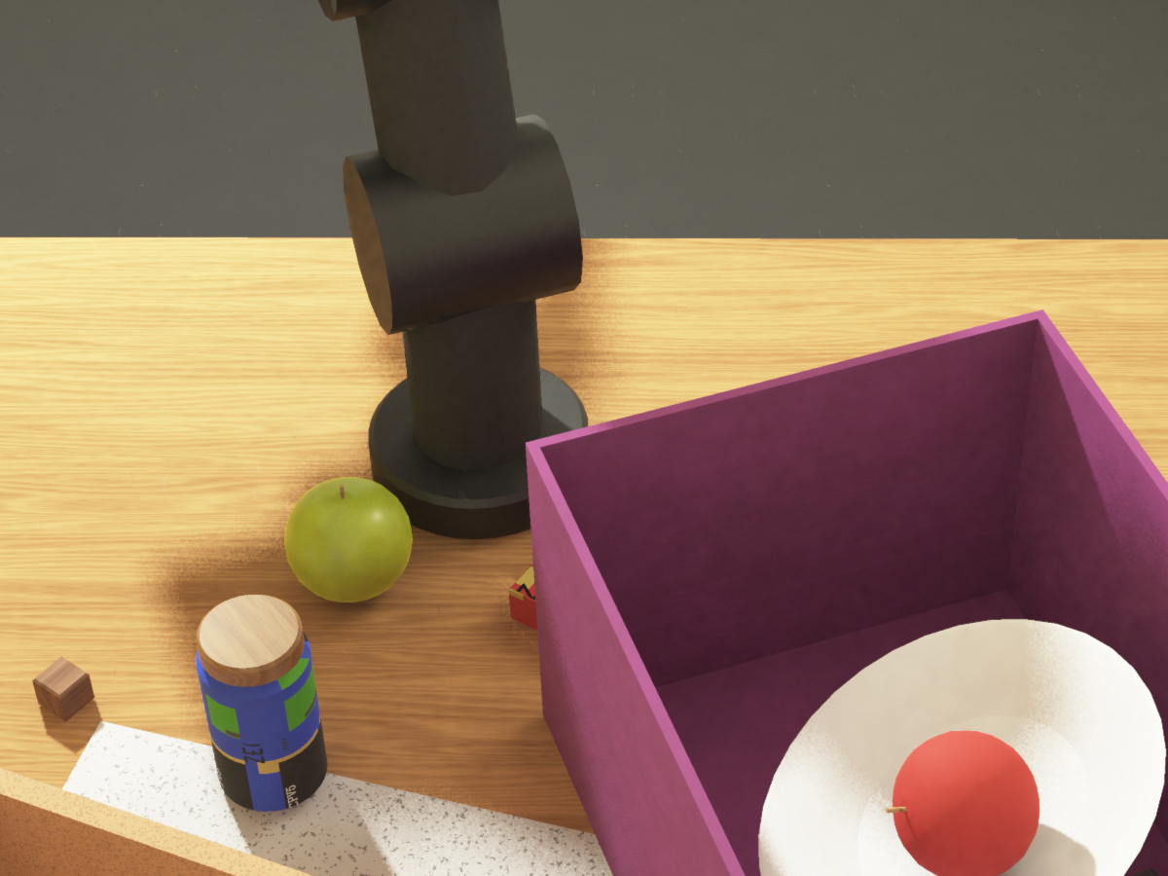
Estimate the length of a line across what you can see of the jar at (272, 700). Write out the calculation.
Actual size ≈ 6.1 cm
Edges: (205, 711), (317, 694)
Apparent size = √((317 - 205)² + (711 - 694)²) = 113 px
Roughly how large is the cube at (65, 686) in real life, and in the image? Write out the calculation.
Actual size ≈ 3.2 cm
Edges: (43, 706), (84, 671)
Apparent size = √((84 - 43)² + (706 - 671)²) = 54 px
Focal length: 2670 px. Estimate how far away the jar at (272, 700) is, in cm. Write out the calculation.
Distance from the camera = focal length × actual size / apparent size = 2670 × 6.1 / 113 = 144.1 cm
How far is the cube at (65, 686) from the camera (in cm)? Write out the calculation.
Distance from the camera = focal length × actual size / apparent size = 2670 × 3.2 / 54 = 158.2 cm
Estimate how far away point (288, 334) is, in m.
1.81
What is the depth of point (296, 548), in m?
1.59
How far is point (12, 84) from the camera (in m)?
3.39
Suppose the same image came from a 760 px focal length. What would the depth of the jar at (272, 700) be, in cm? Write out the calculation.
Distance from the camera = focal length × actual size / apparent size = 760 × 6.1 / 113 = 41.0 cm
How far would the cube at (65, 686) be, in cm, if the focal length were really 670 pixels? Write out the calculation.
Distance from the camera = focal length × actual size / apparent size = 670 × 3.2 / 54 = 39.7 cm
